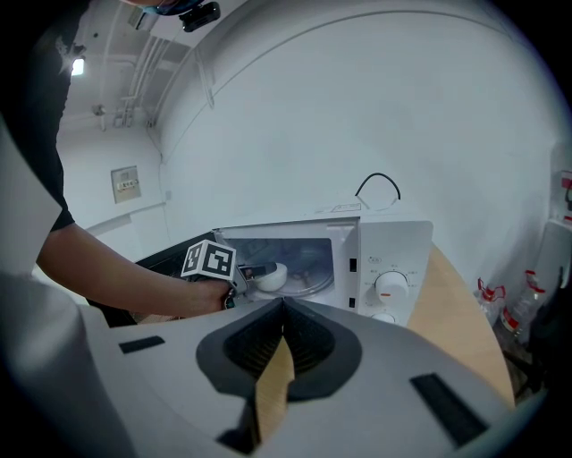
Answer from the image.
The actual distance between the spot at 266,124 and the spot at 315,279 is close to 0.86 m.
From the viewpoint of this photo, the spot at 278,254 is 0.55 m away.
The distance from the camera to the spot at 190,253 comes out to 0.23 m.
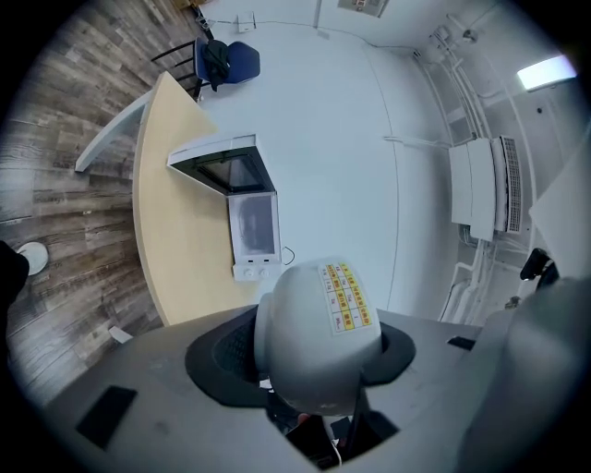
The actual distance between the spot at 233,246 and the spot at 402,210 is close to 1.47 m.
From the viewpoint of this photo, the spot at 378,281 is 1.28 m away.
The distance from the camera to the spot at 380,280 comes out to 1.28 m.
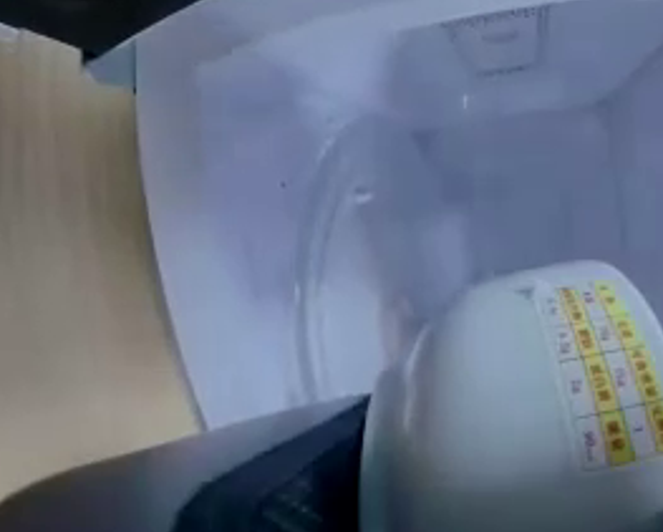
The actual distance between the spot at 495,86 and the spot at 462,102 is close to 0.03 m.
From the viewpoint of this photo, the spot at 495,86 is 0.22 m away.
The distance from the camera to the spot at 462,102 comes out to 0.25 m.
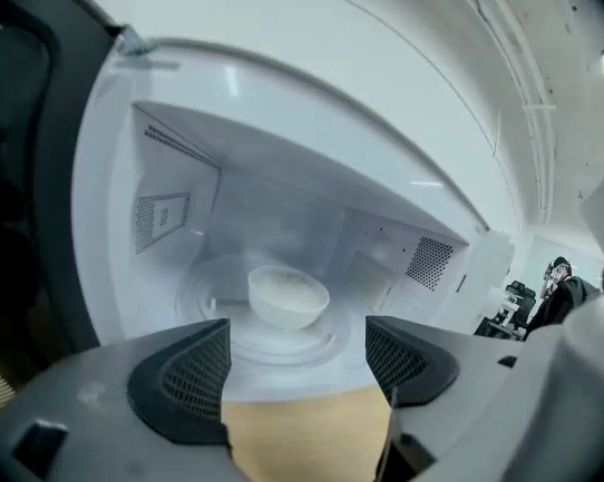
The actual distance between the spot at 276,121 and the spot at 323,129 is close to 0.02 m.
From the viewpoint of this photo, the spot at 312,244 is 0.36 m away.
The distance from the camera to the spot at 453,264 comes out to 0.15 m.
